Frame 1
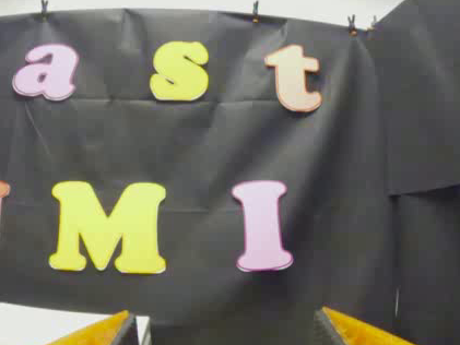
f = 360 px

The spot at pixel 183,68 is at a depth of 43 inches.
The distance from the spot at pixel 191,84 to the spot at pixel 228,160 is 12 inches.
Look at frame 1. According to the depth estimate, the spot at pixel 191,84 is 42 inches from the camera.
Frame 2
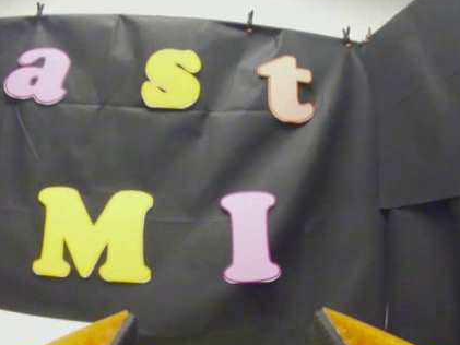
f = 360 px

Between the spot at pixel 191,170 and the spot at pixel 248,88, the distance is 14 inches.
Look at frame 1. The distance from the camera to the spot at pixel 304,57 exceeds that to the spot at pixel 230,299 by 9 inches.
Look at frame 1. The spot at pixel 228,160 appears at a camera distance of 40 inches.
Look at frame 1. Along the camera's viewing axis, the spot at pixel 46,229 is 36 inches out.
